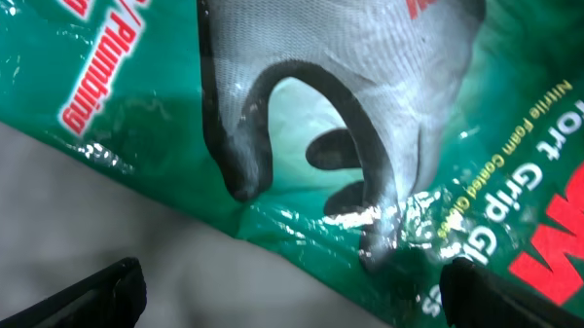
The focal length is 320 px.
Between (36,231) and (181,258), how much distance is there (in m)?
0.054

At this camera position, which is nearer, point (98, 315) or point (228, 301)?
point (98, 315)

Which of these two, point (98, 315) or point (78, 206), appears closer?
point (98, 315)

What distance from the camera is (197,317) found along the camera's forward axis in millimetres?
122

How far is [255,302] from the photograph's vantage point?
121 mm

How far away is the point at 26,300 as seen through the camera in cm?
11.9

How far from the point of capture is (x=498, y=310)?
0.073 meters

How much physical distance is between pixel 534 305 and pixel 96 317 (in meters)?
0.099

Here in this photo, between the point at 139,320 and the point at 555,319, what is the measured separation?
0.129 m

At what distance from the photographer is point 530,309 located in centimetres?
6.4

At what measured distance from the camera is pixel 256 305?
12.2cm

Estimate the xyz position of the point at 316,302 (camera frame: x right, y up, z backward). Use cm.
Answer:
(1.0, -5.3, -12.1)

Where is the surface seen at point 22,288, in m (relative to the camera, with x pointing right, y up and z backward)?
(-0.101, -0.047, -0.119)

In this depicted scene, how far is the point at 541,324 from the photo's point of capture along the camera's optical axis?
61 mm

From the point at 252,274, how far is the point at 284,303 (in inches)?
0.66

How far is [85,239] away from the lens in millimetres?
117

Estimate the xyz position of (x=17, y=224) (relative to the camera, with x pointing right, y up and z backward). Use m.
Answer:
(-0.101, -0.022, -0.117)

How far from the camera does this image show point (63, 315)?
2.58 inches

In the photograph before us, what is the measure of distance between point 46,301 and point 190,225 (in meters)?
0.053

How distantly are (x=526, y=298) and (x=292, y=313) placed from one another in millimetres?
80
